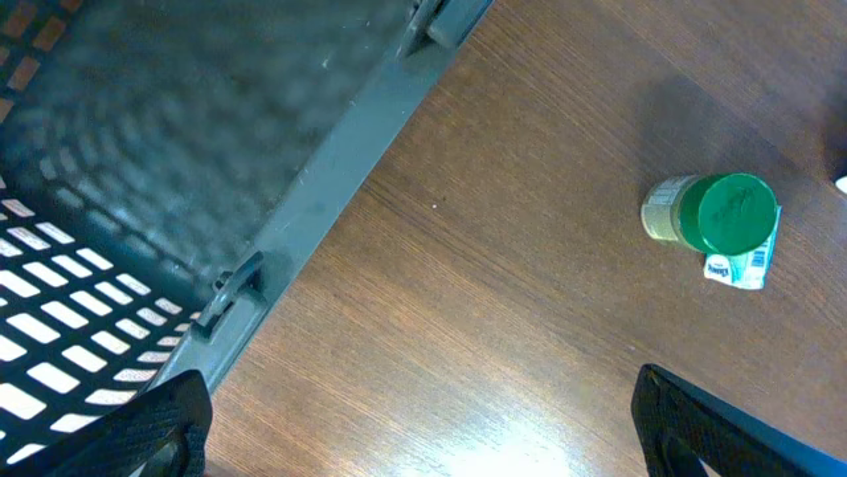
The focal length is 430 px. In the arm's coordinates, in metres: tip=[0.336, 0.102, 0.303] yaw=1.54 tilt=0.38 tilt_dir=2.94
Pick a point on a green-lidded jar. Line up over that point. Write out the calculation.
Green-lidded jar: pixel (707, 212)
Where the gripper would land: (400, 248)
Error right in the image ≈ 0.241 m
Error up in the image ≈ 0.037 m
Image right, in the arm's axes = (cos(yaw), sin(yaw)) = (cos(1.54), sin(1.54)) = (0.031, 1.000)
Image up, in the arm's axes = (-sin(yaw), cos(yaw)) = (-1.000, 0.031)
Move = error right · image right + error up · image up = 0.241 · (0.031, 1.000) + 0.037 · (-1.000, 0.031) = (-0.030, 0.242) m
Target = tip + move = (0.336, 0.102) + (-0.030, 0.242) = (0.306, 0.344) m
Distance to move = √((-0.030)² + 0.242²) = 0.244 m
Already lined up (within 0.02 m)? 0.244 ≥ 0.02, so no
